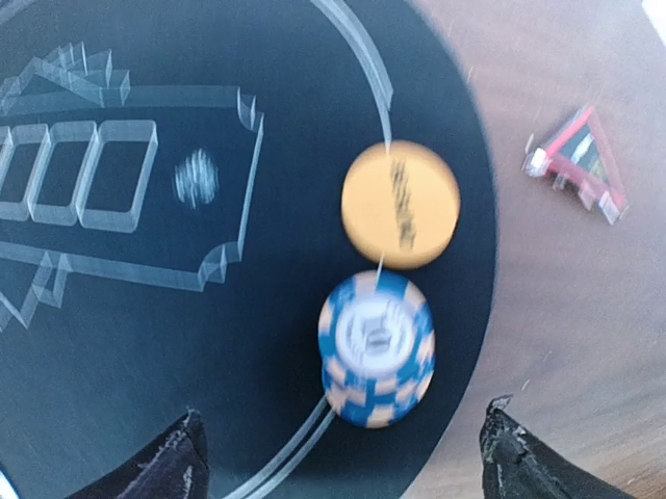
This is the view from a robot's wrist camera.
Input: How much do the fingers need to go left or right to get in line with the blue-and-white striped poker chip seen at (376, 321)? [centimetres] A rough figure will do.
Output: Right 1 cm.
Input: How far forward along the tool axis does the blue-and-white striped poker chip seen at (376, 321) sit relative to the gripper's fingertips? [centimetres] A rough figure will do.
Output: 4 cm.
